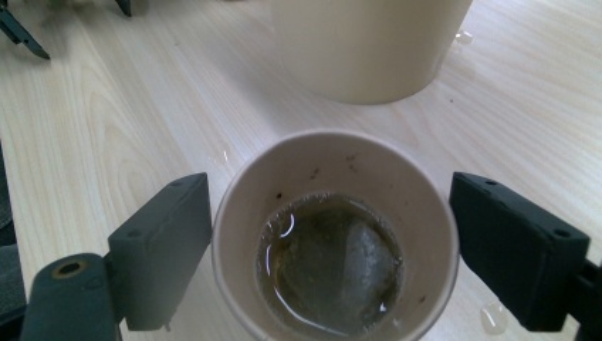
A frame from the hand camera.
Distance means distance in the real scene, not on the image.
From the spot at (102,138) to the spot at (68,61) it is 107 millimeters.
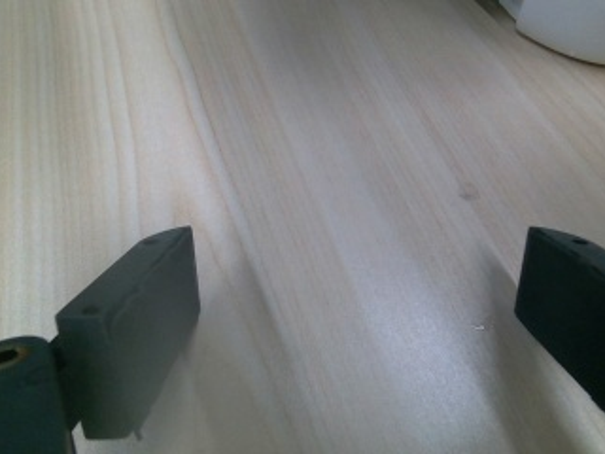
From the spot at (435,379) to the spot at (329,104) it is 89 millimeters.
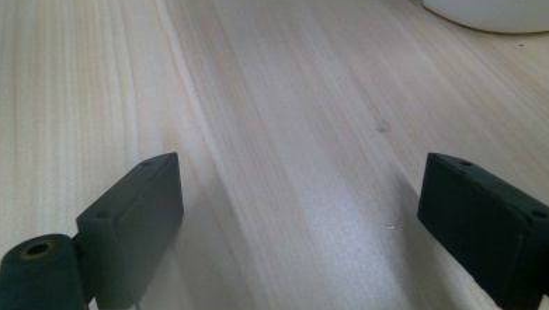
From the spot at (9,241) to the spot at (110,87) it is 67 millimeters.
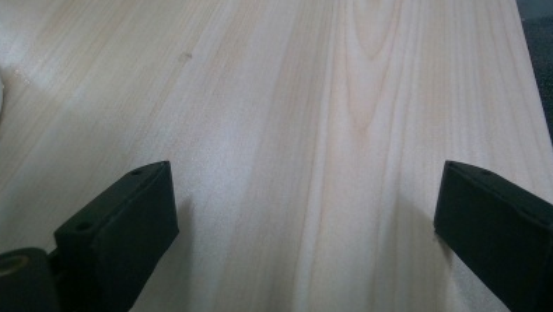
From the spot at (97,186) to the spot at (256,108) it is 65 millimeters.
